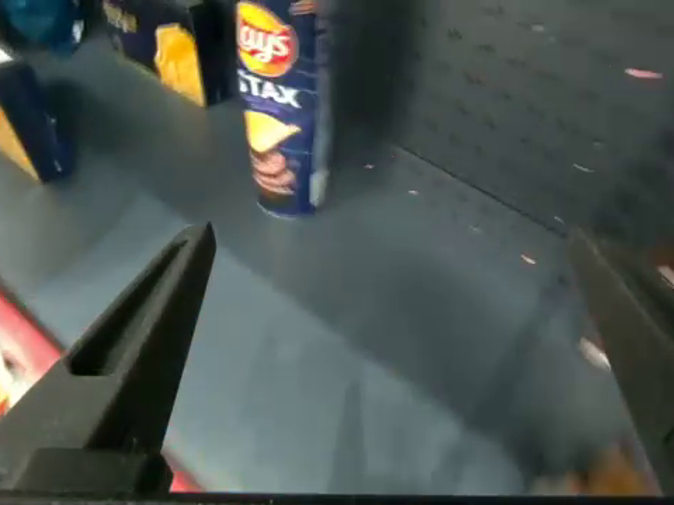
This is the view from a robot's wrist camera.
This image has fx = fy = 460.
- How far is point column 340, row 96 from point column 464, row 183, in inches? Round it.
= 6
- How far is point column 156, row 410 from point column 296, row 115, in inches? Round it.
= 11
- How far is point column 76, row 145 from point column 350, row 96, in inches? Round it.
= 11
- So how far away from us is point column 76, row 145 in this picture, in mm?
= 467
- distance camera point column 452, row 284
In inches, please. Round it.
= 16
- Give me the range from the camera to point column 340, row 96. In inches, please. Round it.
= 17
